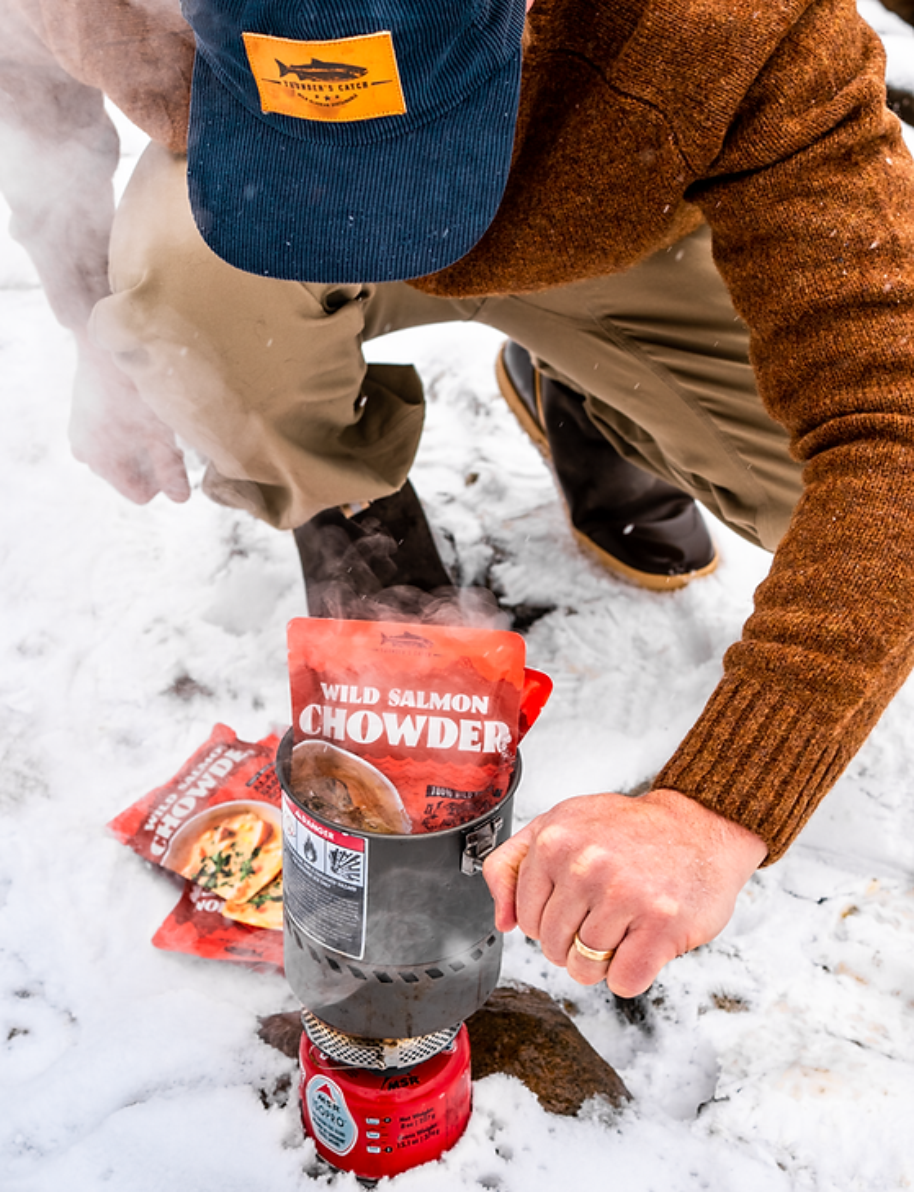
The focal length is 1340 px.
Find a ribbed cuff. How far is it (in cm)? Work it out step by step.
Pixel: (761, 759)
Edge pixels: (671, 759), (849, 761)
Size in pixels = √((849 - 671)² + (761 - 759)²) = 178 px
Real size ≈ 9.9 cm
Depth = focal length · real size / size in pixels = 1340 · 9.9 / 178 = 74.5 cm
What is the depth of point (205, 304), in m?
1.00
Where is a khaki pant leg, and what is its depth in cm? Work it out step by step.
Pixel: (259, 362)
Edge pixels: (115, 231), (399, 486)
Size in pixels = √((399 - 115)² + (486 - 231)²) = 382 px
Real size ≈ 29.7 cm
Depth = focal length · real size / size in pixels = 1340 · 29.7 / 382 = 104.2 cm
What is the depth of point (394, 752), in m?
0.81
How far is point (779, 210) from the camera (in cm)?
79.1
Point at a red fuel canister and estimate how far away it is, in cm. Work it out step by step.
Pixel: (385, 1109)
Edge pixels: (303, 1115), (470, 1102)
Size in pixels = √((470 - 303)² + (1115 - 1102)²) = 168 px
Real size ≈ 10.6 cm
Depth = focal length · real size / size in pixels = 1340 · 10.6 / 168 = 84.5 cm
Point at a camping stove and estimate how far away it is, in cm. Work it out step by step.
Pixel: (388, 976)
Edge pixels: (290, 734), (385, 1173)
Size in pixels = √((385 - 290)² + (1173 - 734)²) = 449 px
Real size ≈ 27.6 cm
Depth = focal length · real size / size in pixels = 1340 · 27.6 / 449 = 82.4 cm
